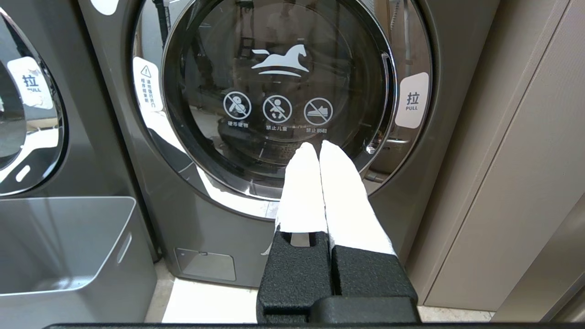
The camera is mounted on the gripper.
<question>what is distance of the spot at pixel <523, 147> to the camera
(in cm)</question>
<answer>roughly 52.6 cm</answer>
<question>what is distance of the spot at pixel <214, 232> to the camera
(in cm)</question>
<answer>roughly 73.9 cm</answer>
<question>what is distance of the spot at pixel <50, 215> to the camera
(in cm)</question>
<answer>roughly 74.6 cm</answer>
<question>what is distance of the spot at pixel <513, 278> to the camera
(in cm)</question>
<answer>roughly 70.4 cm</answer>
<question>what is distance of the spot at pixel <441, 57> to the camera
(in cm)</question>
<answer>roughly 47.6 cm</answer>
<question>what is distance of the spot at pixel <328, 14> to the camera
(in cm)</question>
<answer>roughly 46.3 cm</answer>
